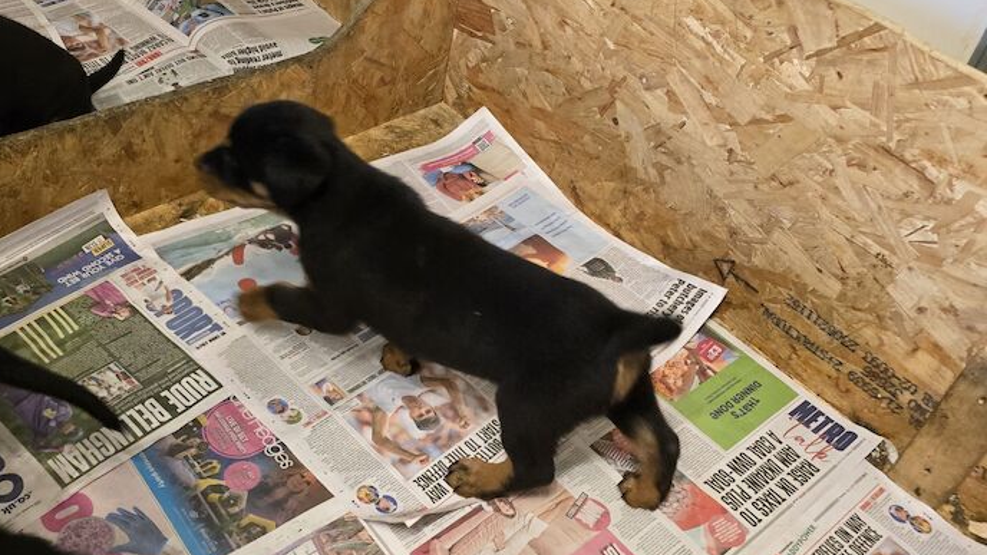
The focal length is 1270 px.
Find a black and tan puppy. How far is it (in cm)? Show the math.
Location: (448, 303)
Edge pixels: (223, 146), (672, 468)
Size in pixels = √((672 − 223)² + (468 − 146)²) = 553 px
True size ≈ 32.0 cm
Depth = focal length × true size / size in pixels = 1270 × 32.0 / 553 = 73.5 cm
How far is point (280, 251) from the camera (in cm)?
88.6
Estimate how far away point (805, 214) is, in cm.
79.4
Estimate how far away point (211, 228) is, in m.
0.889
